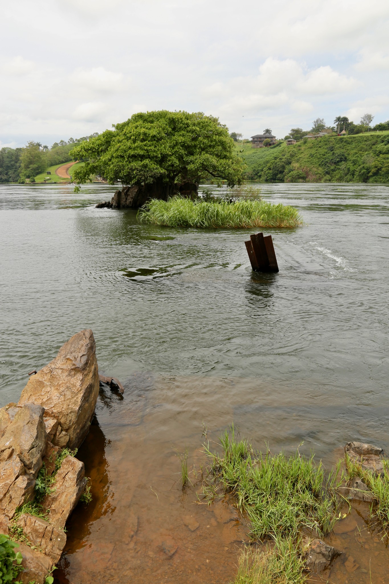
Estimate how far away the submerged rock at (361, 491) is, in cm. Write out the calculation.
Endpoints: (347, 496), (374, 496)
Physical size ≈ 28.0 cm
Size in the image = 374 - 347 = 27 px
Focal length ≈ 400 px
Distance = focal length · physical size / size in the image = 400 · 28.0 / 27 = 414.8 cm
